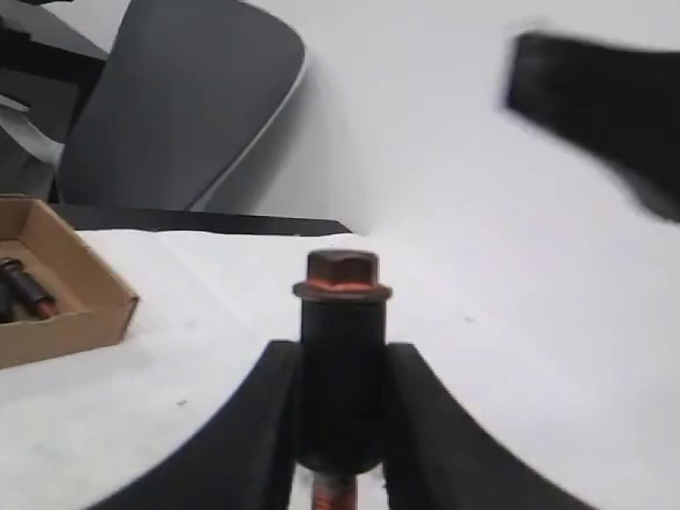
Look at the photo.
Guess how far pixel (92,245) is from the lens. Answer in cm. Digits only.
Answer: 52.2
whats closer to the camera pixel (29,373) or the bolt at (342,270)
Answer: bolt at (342,270)
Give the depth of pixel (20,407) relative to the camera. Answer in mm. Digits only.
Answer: 329
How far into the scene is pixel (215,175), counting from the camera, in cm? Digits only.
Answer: 91.1
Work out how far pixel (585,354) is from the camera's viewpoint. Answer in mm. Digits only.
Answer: 693
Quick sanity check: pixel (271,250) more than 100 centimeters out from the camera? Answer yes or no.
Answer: No
